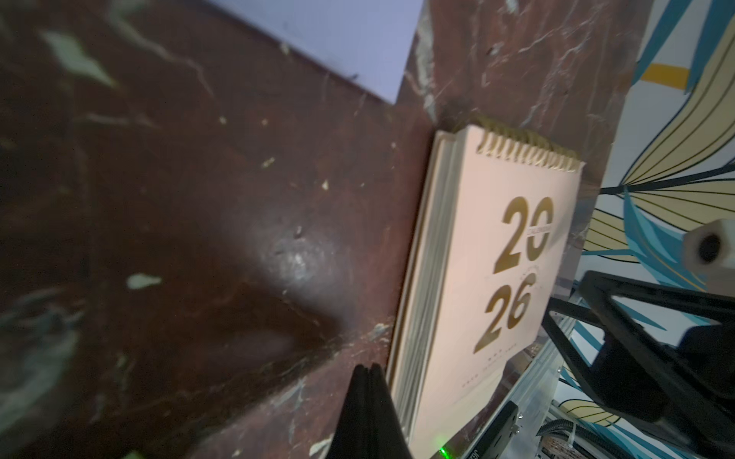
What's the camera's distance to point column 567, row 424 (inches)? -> 19.4
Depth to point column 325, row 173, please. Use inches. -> 3.0
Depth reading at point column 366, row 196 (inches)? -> 3.5
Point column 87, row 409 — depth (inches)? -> 2.3
